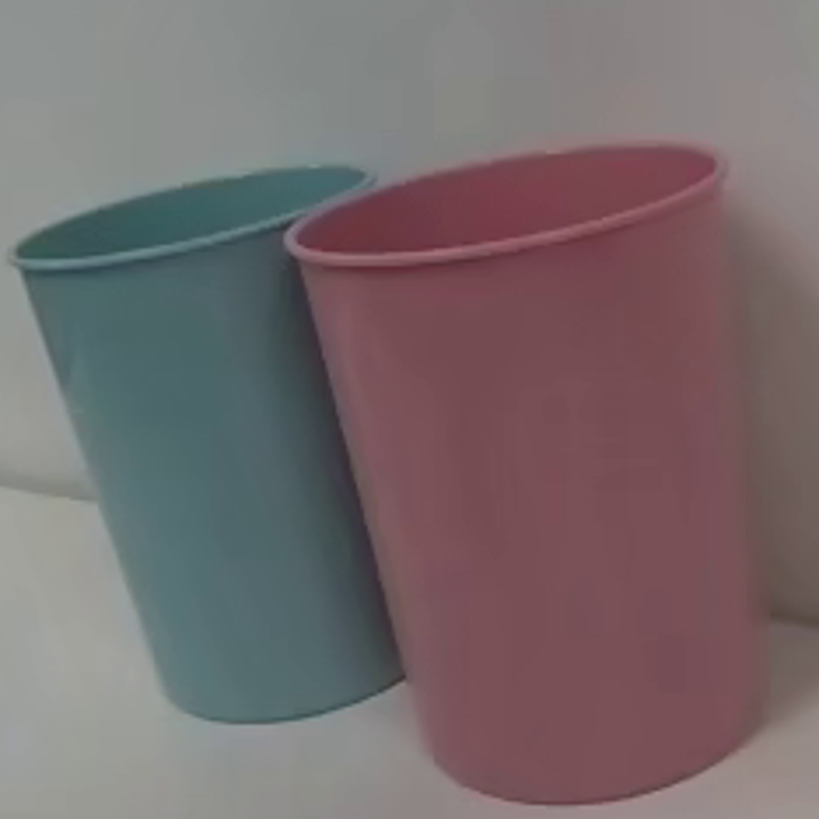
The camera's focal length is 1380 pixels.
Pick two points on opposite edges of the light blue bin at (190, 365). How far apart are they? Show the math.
Real size: about 26.7 cm
Edges: (182, 186), (314, 712)
Apparent size = sqrt((314 - 182)^2 + (712 - 186)^2) = 542 px
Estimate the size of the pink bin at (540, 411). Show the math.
Real size: about 26.6 cm
Edges: (496, 163), (629, 794)
Apparent size = sqrt((629 - 496)^2 + (794 - 163)^2) = 645 px
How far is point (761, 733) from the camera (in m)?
0.561
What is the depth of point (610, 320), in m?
0.458
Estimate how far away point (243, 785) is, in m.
0.593
